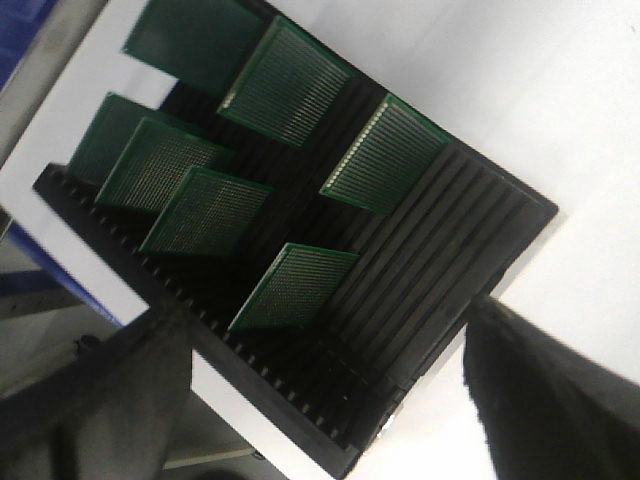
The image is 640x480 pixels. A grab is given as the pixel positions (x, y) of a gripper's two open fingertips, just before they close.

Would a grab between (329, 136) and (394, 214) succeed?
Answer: Yes

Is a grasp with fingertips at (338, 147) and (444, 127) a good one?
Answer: No

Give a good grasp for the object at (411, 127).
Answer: [[348, 95], [408, 208]]

